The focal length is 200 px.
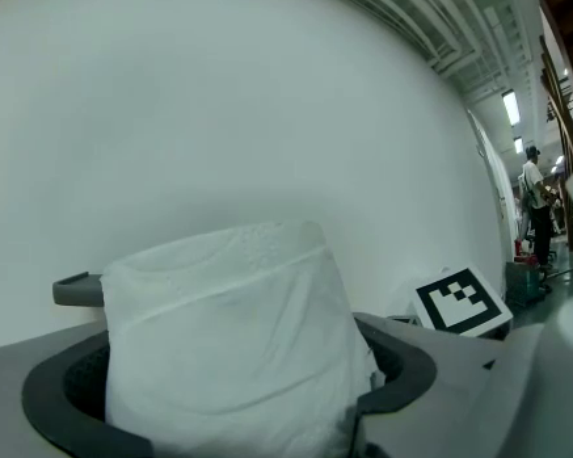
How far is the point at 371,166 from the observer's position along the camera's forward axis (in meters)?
0.48

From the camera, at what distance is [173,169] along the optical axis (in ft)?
0.83

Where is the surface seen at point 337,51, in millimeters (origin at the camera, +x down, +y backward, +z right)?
(-601, -556, 210)

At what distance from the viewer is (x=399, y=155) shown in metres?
0.57

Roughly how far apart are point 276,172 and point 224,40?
0.35 m

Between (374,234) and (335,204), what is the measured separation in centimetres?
13.1

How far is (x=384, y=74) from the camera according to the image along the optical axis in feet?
2.31

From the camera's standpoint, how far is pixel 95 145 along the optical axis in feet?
0.63

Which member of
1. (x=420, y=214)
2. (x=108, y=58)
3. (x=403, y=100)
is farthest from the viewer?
(x=403, y=100)

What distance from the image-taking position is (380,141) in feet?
1.74

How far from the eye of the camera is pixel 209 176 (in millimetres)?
279

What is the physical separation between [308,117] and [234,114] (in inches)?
6.68

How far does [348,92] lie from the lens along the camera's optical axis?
1.655ft

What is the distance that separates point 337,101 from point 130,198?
0.52 metres

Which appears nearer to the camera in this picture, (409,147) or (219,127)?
(219,127)

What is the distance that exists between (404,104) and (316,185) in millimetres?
701

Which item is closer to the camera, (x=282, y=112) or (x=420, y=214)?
(x=282, y=112)

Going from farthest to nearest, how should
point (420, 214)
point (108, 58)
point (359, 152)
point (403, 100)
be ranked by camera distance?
point (403, 100), point (420, 214), point (359, 152), point (108, 58)

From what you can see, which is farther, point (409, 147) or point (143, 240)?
point (409, 147)

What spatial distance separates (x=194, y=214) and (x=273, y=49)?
18.36 inches

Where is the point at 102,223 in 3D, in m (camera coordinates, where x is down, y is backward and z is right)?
(-0.005, -0.196, -0.246)

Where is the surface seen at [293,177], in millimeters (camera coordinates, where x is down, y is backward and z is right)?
(-92, -355, 13)

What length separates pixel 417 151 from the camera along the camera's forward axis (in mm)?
661
